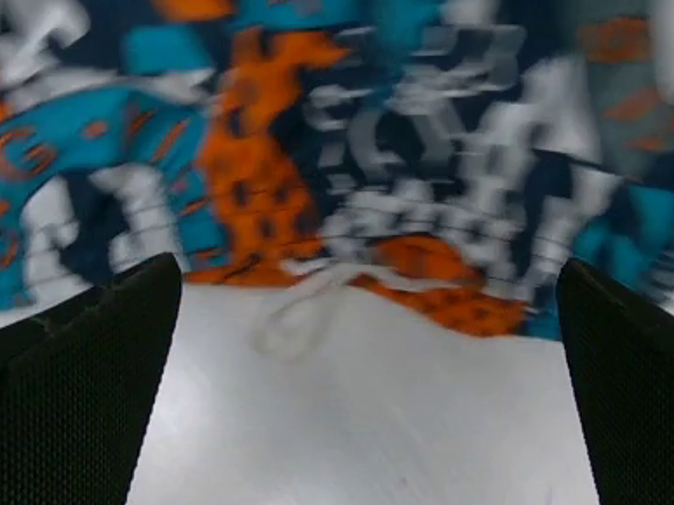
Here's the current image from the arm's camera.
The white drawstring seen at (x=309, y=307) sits 29.7 cm from the camera.
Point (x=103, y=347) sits 11.7 cm from the camera.
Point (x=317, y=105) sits 23.2 cm from the camera.
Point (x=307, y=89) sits 23.1 cm from the camera.
